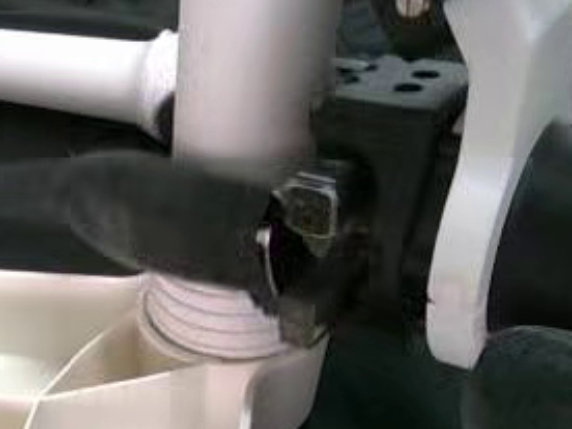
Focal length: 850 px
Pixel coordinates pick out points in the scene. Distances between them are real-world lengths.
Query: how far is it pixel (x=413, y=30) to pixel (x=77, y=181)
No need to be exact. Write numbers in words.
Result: Ten centimetres.
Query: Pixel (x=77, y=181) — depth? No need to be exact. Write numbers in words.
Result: Twenty-two centimetres.
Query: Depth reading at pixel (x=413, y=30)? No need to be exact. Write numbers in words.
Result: Eighteen centimetres.
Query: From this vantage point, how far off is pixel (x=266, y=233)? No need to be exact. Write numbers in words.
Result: Nineteen centimetres.
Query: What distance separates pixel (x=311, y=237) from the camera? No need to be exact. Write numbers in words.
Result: Twenty centimetres.
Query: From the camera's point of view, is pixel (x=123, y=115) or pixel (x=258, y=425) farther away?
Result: Pixel (x=123, y=115).
